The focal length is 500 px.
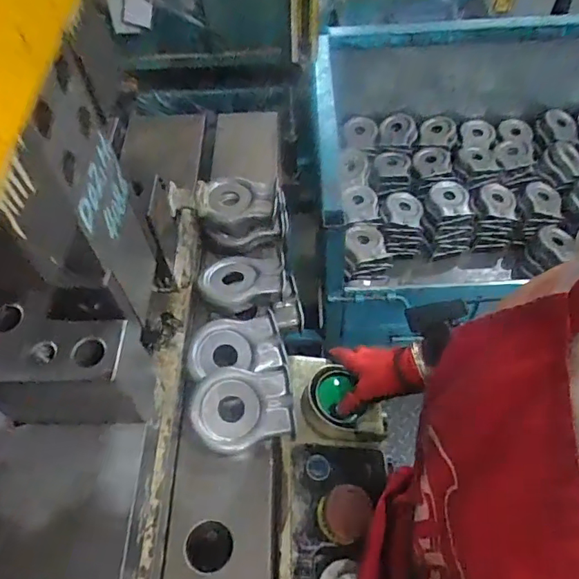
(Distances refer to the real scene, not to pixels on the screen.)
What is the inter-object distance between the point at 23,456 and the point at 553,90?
1191 millimetres

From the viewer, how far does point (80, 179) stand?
0.360 metres

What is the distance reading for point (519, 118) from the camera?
3.799ft

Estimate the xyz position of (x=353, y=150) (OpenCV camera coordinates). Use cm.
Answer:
(15.5, -33.7, 122.2)

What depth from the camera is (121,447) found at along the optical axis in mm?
468

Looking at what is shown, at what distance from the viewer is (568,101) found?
1.118m

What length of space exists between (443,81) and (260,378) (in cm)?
83.4

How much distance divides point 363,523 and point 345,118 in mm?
966

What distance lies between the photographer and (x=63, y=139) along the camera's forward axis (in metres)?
0.335

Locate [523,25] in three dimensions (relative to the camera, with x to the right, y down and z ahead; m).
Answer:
(0.444, -0.500, 0.954)

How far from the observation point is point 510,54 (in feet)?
3.328

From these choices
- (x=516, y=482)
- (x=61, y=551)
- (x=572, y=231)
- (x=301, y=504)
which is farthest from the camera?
(x=572, y=231)

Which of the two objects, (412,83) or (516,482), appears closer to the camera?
(516,482)

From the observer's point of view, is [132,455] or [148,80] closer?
[132,455]

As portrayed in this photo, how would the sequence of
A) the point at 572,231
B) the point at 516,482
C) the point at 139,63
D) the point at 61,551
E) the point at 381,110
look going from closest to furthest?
the point at 516,482
the point at 61,551
the point at 572,231
the point at 381,110
the point at 139,63

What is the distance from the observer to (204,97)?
1.652 meters

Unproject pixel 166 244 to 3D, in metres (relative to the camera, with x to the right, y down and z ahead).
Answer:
(-0.171, -0.062, 0.700)

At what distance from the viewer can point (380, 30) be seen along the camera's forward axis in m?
1.014

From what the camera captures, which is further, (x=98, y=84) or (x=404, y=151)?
(x=98, y=84)

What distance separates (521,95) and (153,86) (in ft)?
3.662

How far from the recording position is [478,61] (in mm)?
1031

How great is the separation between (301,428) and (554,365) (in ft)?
1.319

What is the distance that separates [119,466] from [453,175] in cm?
96.9
